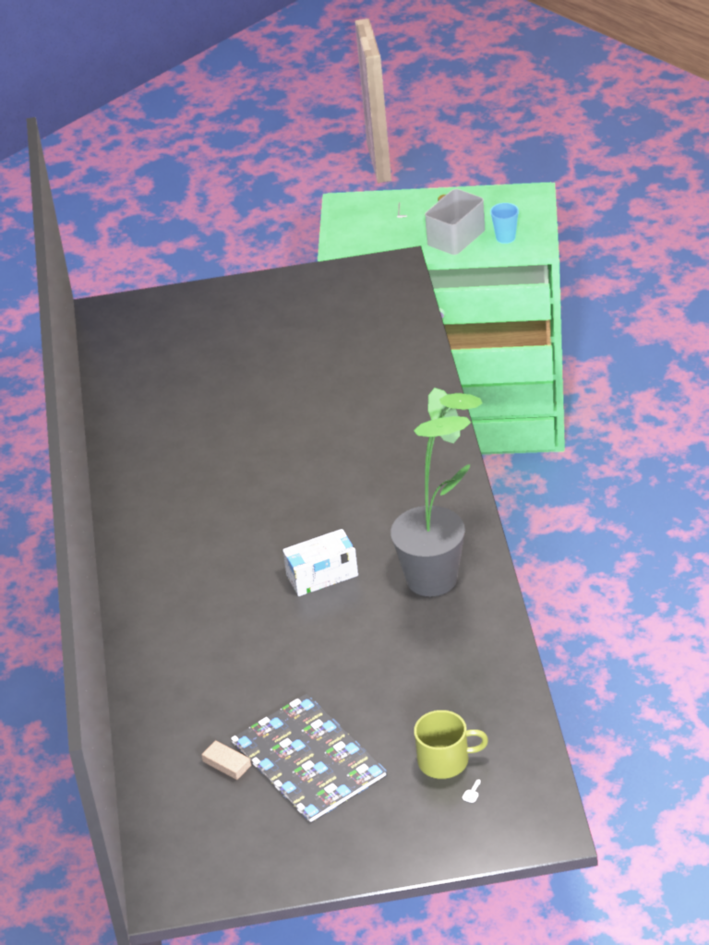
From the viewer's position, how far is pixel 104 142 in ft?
22.57

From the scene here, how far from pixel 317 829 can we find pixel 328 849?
0.05m

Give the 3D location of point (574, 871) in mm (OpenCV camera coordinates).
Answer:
(453, 821, 4676)

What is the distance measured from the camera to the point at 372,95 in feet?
20.98

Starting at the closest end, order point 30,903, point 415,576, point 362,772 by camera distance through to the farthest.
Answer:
1. point 362,772
2. point 415,576
3. point 30,903

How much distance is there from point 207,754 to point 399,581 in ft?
1.82

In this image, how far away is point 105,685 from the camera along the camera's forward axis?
4209 mm

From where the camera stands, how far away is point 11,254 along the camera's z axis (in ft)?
21.28

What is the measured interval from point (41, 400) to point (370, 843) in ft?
7.85

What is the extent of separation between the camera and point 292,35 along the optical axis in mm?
7256

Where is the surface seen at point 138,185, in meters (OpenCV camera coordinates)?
(-0.635, -0.844, 6.690)

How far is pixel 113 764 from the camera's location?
4.07m

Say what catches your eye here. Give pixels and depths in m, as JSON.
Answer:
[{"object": "mug", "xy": [444, 744], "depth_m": 4.053}, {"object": "book", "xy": [309, 758], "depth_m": 4.046}]

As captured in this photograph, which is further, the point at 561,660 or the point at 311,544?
the point at 561,660

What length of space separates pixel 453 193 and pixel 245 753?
178.0 cm

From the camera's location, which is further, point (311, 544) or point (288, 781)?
point (311, 544)

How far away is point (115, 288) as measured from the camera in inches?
248.82

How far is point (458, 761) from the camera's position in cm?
398.4
